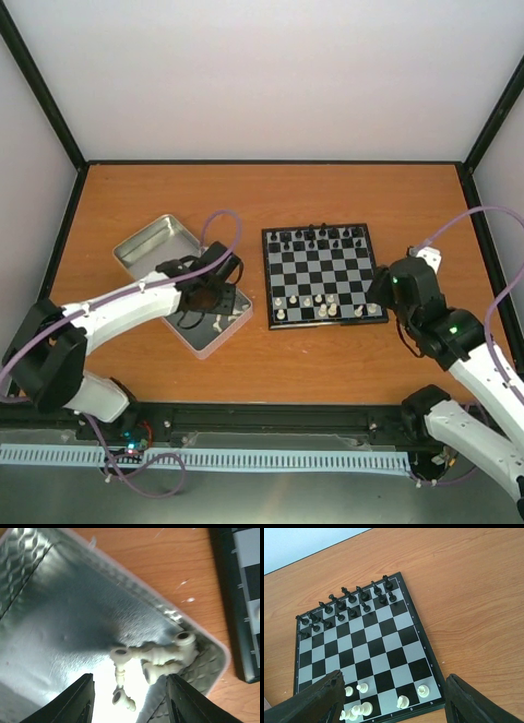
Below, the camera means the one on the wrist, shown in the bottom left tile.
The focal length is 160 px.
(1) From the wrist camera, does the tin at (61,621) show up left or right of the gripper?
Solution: Left.
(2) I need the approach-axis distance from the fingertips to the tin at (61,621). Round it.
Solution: Roughly 0.06 m.
